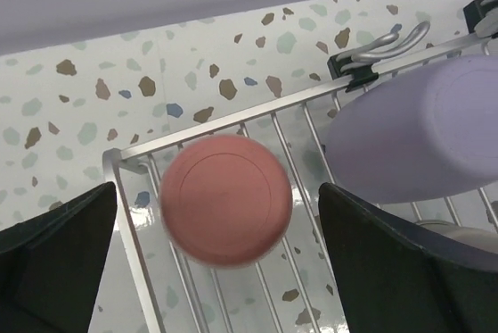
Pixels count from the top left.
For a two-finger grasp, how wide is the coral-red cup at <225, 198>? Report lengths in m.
approx. 0.054 m
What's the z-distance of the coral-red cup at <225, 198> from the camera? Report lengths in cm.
approx. 14.0 cm
